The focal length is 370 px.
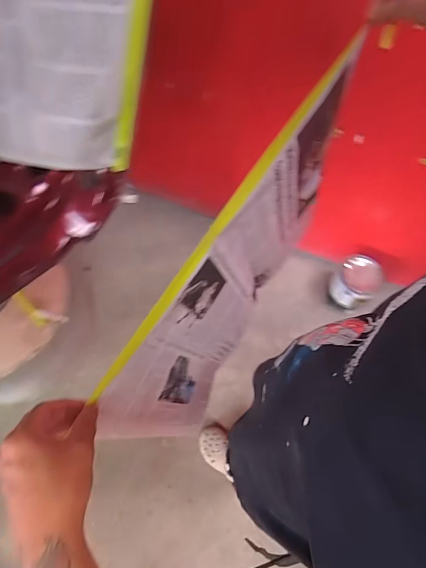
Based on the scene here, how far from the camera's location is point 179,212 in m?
1.702

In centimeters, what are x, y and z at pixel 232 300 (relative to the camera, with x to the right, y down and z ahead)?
(2.9, 2.5, 54.0)

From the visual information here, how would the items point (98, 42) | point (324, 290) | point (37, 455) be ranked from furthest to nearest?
1. point (324, 290)
2. point (98, 42)
3. point (37, 455)

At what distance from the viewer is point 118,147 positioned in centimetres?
53.0

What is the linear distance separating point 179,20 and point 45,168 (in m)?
0.409

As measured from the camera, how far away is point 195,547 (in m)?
1.161

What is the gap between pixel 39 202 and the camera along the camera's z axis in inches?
20.77

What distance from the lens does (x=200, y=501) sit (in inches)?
47.86

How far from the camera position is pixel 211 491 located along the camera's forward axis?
4.046ft

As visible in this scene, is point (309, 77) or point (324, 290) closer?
point (309, 77)

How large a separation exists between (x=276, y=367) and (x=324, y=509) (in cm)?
23.5

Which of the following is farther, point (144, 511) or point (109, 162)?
point (144, 511)

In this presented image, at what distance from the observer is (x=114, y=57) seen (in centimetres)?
45.7

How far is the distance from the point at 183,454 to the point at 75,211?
1.026 meters

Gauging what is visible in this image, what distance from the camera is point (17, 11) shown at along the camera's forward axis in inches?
17.83

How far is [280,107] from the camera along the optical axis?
1284 mm

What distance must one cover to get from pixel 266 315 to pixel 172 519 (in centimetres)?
78.8

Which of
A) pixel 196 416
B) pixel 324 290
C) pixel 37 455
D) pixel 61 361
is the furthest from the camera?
pixel 324 290

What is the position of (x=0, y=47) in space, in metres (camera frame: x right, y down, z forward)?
(-0.273, -0.303, 0.493)

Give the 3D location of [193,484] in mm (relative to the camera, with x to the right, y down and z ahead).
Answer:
(-65, 686, 1243)

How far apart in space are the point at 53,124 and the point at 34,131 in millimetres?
38

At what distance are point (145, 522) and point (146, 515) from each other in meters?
0.018
